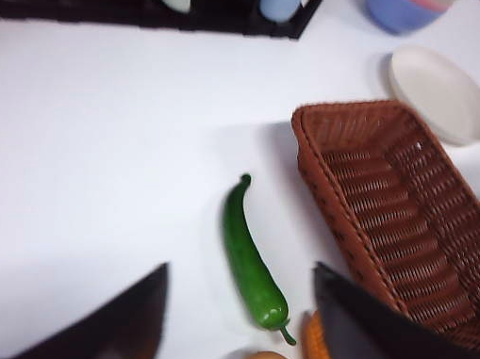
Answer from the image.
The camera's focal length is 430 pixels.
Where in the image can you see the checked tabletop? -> I can't see the checked tabletop here.
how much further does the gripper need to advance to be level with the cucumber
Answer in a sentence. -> Along the tool axis, the cucumber sits beyond the tool tip by 21.1 centimeters.
